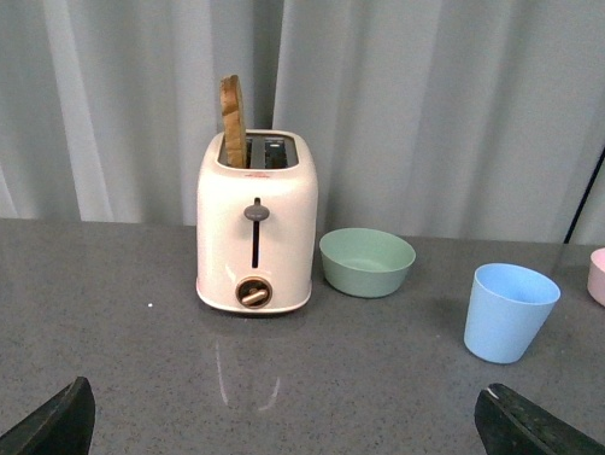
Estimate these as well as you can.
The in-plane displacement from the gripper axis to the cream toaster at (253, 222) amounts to 0.007 meters right and 0.106 meters down.
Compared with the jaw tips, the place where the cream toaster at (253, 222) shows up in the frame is higher.
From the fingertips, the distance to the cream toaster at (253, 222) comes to 0.387 meters.
